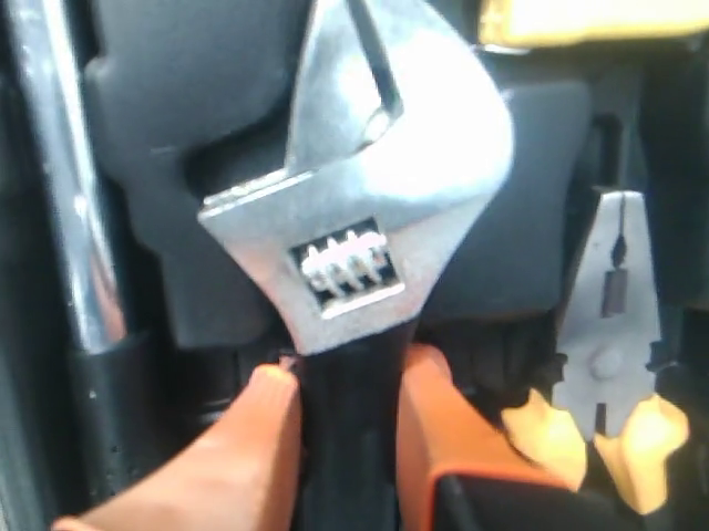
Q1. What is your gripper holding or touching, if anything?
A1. The black handle of an adjustable wrench.

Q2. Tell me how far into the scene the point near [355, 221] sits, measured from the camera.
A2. 9.3 cm

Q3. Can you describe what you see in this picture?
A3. I see a silver adjustable wrench with a black handle between two orange gripper fingers, above a black tool case that also holds a pair of yellow-handled pliers and a shiny metal rod-like tool.

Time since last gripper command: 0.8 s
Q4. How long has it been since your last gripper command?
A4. It has been 0.8 seconds since my last gripper command.

